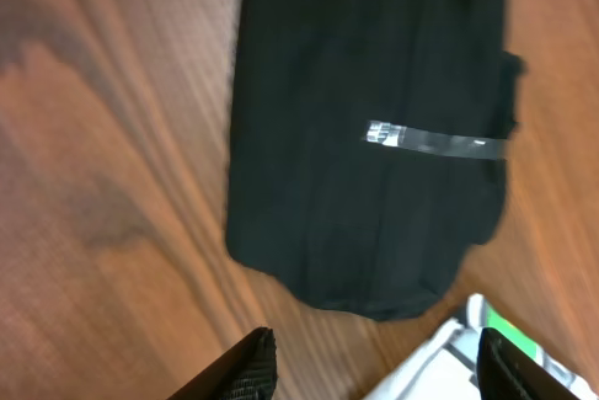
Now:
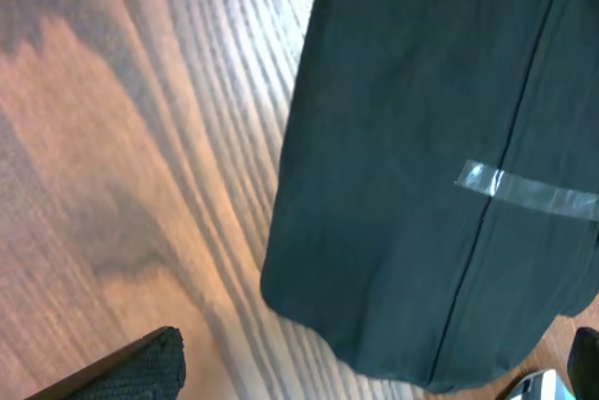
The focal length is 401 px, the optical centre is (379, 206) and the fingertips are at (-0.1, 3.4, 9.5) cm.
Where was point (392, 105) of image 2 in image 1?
[307, 83]
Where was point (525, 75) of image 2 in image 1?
[409, 49]
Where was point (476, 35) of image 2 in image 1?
[367, 22]
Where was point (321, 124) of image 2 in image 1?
[254, 105]
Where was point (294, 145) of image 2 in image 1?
[235, 124]
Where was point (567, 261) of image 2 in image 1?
[465, 195]
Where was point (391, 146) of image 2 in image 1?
[309, 115]
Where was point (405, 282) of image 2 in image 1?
[334, 225]
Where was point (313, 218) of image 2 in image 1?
[255, 180]
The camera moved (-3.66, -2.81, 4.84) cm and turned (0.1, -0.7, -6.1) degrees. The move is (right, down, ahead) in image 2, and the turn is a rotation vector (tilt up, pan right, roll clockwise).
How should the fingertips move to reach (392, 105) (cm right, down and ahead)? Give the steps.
Match in image 1: (307, 83)
Lens distortion: small
With the camera's turn undone = (307, 83) rotated by (-0.1, 0.7, 6.1) degrees = (325, 77)
Shift in x = 325 − 392 = -67 px
Pixels from centre = 325 − 379 = -54 px
Depth = (focal length × move right − pixels from centre × move ahead) / shift = (401 × (-3.66) − (-54) × 4.84) / (-67) = (-1467.66 − (-261.36)) / (-67) = -1206.3 / (-67) = 18.0 cm
Right of the camera = (x − centre x) × depth / focal length = (392 − 379) × 18.0 / 401 = 0.6 cm
Down from the camera = (y − centre y) × depth / focal length = (105 − 206) × 18.0 / 401 = -4.5 cm
From the fingertips = (right, down, depth) − fingertips = (0.6, -4.5, 18.0) − (-0.1, 3.4, 9.5) = (0.7, -7.9, 8.5) cm
If I closed now, would that point be between the fingertips? no
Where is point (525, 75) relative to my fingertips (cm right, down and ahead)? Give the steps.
Match in image 1: (409, 49)
Lens distortion: small
With the camera's turn undone = (409, 49) rotated by (-0.1, 0.7, 6.1) degrees = (430, 54)
Shift in x = 430 − 525 = -95 px
Pixels from centre = 430 − 379 = 51 px
Depth = (focal length × move right − pixels from centre × move ahead) / shift = (401 × (-3.66) − 51 × 4.84) / (-95) = (-1467.66 − 246.84) / (-95) = -1714.5 / (-95) = 18.0 cm
Right of the camera = (x − centre x) × depth / focal length = (525 − 379) × 18.0 / 401 = 6.6 cm
Down from the camera = (y − centre y) × depth / focal length = (75 − 206) × 18.0 / 401 = -5.9 cm
From the fingertips = (right, down, depth) − fingertips = (6.6, -5.9, 18.0) − (-0.1, 3.4, 9.5) = (6.7, -9.3, 8.5) cm
If I closed now, would that point be between the fingertips? no
